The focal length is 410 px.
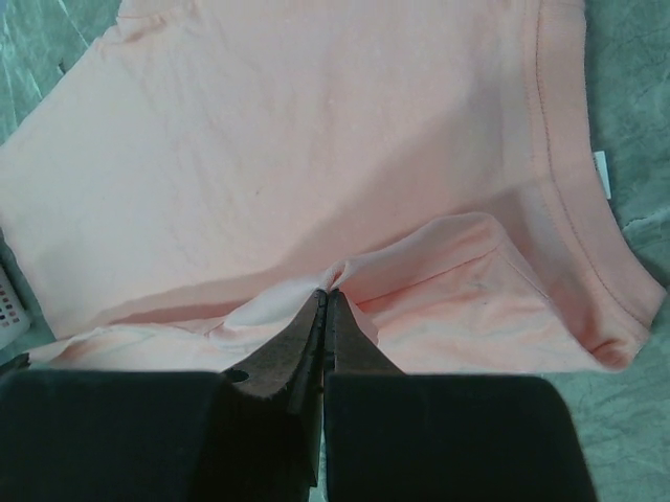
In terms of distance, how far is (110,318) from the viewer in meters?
0.482

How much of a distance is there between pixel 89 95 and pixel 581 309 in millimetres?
438

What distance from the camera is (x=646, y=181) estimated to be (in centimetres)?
19.6

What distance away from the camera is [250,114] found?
0.298 m

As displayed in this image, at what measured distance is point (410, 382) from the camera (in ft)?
0.110

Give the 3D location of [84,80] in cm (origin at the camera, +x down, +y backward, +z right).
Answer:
(-15.7, -37.8, -24.0)

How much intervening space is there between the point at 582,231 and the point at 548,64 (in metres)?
0.087

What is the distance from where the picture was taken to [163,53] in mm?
322

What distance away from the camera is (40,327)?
587 millimetres

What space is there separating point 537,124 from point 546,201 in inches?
1.59

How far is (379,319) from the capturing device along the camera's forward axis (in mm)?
264

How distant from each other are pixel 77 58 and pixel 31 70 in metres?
0.083

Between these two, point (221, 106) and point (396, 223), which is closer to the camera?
point (396, 223)

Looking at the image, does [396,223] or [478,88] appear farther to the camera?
[396,223]

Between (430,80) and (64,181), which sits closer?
(430,80)

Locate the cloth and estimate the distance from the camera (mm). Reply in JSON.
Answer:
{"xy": [315, 137], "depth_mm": 278}

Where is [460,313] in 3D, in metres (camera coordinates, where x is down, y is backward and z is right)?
(0.038, -0.245, 0.070)

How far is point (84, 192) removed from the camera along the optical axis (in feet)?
1.418
